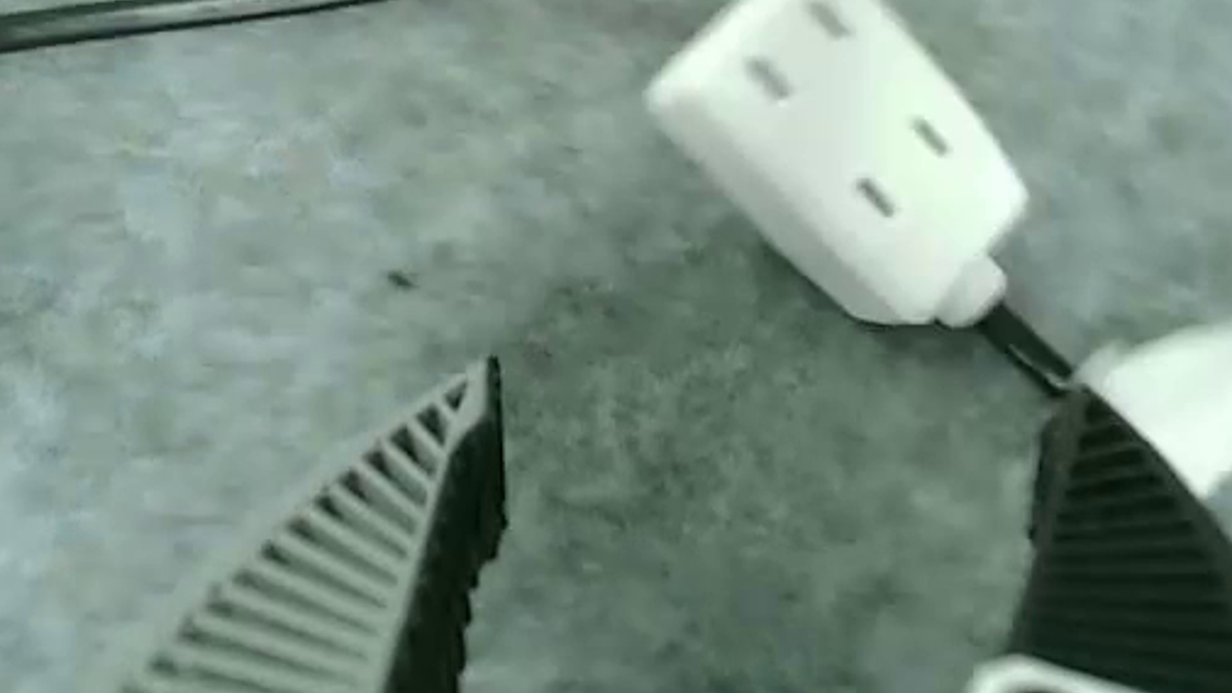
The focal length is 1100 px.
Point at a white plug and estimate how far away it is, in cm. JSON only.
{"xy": [813, 111], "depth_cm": 14.4}
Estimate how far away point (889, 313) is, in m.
0.152
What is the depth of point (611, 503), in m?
0.155
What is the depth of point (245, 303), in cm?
15.4
